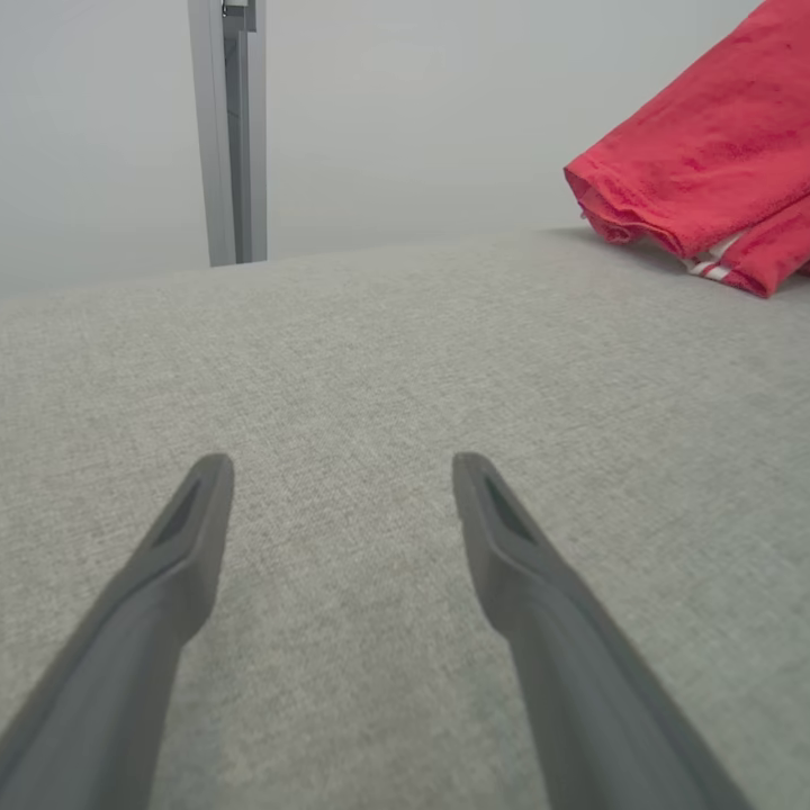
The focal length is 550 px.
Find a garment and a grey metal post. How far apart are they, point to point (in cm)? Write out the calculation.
Garment: pixel (768, 158), depth ~ 30.0 cm
Grey metal post: pixel (228, 125), depth ~ 52.2 cm
Offset in the image plane ~ 37.7 cm
Depth offset = 52.2 - 30.0 = 22.2 cm
Distance = sqrt(offset in the image plane**2 + depth offset**2) = sqrt(37.7**2 + 22.2**2) = 43.8 cm
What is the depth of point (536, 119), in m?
0.68
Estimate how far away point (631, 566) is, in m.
0.13
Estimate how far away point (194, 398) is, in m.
0.18
